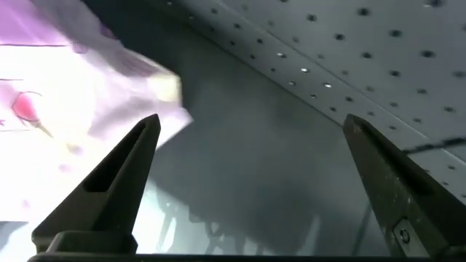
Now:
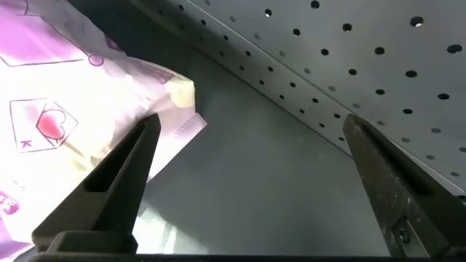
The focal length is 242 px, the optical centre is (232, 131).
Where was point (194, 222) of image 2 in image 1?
[165, 175]
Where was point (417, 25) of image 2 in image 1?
out of view
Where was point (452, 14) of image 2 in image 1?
out of view
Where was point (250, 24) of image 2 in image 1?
out of view
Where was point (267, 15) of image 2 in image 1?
out of view
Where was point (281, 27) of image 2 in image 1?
out of view
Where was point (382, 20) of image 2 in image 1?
out of view
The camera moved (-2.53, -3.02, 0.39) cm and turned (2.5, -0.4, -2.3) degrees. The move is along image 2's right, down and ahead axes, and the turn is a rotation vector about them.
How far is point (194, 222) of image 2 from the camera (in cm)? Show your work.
Same point in image 1: (165, 175)
Lens distortion: small
Corrected for the turn = (165, 175) rotated by (-2.5, 0.4, 2.3) degrees = (164, 183)
Parallax in y = 183 − 222 = -39 px
Pixels from centre = 183 − 131 = 52 px
Depth = (focal length × move down − pixels from centre × move ahead) / parallax = (242 × (-3.02) − 52 × 0.39) / (-39) = (-730.84 − 20.28) / (-39) = -751.12 / (-39) = 19.3 cm
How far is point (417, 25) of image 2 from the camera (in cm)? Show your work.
Same point in image 1: out of view, so can't triangulate
Estimated depth ≈ 12.6 cm
